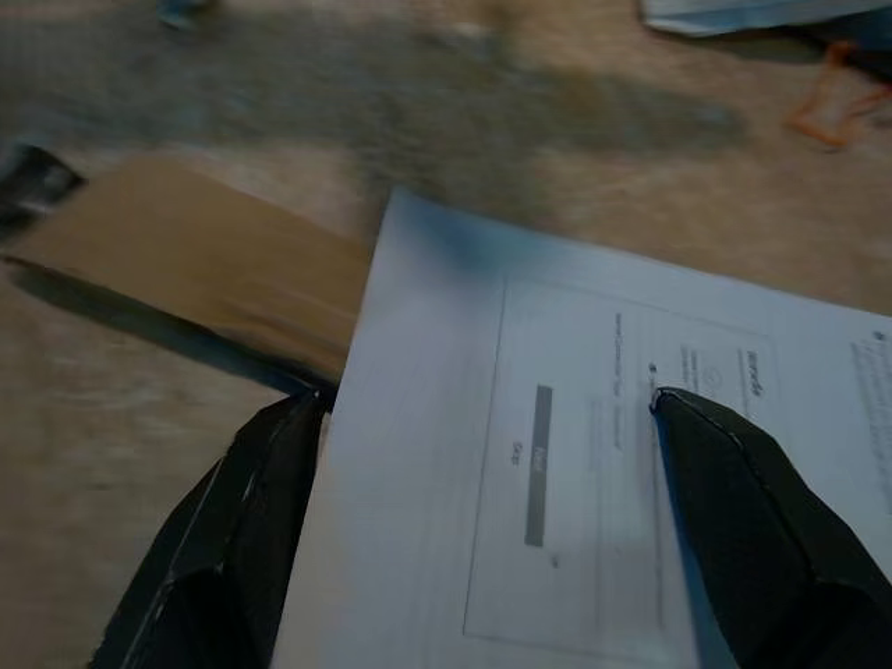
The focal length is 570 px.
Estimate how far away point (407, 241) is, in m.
0.129
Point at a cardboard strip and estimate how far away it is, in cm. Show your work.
Position in the image: (183, 266)
Opposite edges: (71, 200), (358, 307)
Span in the image = √((358 − 71)² + (307 − 200)²) = 306 px
Actual span ≈ 6.6 cm
Depth = focal length × actual span ÷ span in the image = 570 × 6.6 ÷ 306 = 12.3 cm
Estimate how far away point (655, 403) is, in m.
0.111
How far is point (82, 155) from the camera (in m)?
0.138
